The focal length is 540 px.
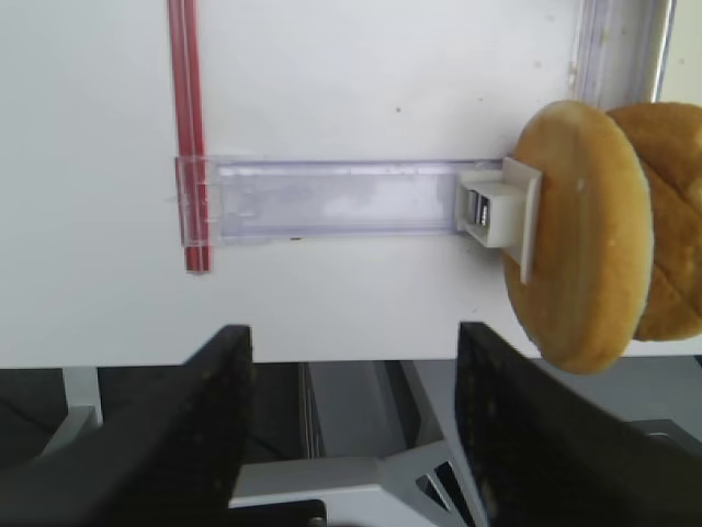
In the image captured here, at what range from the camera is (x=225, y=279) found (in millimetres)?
245

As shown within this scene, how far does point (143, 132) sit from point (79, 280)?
0.240 feet

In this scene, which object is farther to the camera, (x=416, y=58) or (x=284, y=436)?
(x=284, y=436)

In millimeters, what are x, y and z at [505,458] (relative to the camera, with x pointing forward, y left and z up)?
(90, -25, -37)

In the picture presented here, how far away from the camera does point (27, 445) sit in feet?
3.327

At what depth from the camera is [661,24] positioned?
0.219 meters

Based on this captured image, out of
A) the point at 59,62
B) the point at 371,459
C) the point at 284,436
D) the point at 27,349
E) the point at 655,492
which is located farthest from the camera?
the point at 284,436

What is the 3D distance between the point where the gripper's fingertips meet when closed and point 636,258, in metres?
0.086

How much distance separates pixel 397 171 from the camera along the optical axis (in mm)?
237

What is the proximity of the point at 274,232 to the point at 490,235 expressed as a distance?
0.095m

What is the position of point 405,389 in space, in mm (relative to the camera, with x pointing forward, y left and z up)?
(591, -58, -166)

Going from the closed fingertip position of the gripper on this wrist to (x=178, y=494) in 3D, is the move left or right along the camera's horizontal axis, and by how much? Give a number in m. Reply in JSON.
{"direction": "left", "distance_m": 0.024}

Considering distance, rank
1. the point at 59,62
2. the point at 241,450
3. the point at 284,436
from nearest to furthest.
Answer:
the point at 241,450
the point at 59,62
the point at 284,436

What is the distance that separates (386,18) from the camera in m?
0.217

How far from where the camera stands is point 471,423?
10.8cm

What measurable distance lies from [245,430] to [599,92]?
0.205 m

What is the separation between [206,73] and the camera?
21.8 cm

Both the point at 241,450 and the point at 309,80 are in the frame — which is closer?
the point at 241,450

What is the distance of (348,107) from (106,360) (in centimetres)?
16.1

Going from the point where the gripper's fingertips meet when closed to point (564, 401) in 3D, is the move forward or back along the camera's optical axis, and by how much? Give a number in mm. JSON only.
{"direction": "back", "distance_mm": 38}

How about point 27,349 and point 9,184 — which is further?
point 27,349

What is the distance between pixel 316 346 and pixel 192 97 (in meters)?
0.126

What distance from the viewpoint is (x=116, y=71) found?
21.5 centimetres

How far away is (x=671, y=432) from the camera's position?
0.493 meters

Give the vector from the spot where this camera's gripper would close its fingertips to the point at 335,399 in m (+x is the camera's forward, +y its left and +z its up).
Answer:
(0.564, 0.023, -0.177)

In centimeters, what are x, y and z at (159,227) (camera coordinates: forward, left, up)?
(23.5, 8.4, 0.4)

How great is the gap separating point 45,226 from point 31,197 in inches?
0.53
